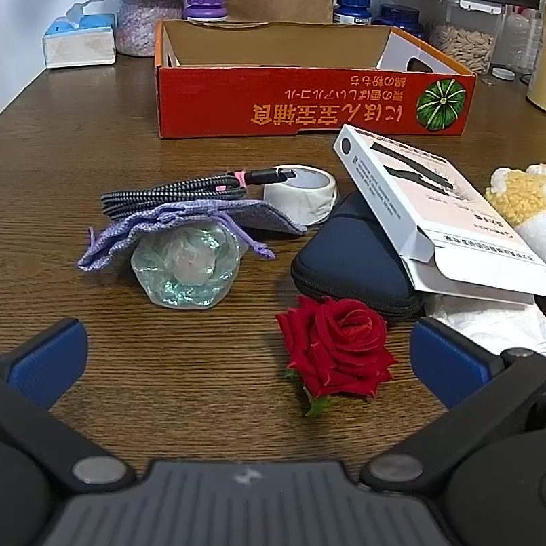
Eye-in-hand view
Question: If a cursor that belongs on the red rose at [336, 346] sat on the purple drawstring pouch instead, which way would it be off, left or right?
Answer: Left.

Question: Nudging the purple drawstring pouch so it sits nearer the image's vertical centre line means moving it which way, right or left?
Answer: Right.

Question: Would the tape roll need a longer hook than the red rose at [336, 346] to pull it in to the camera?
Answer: Yes.

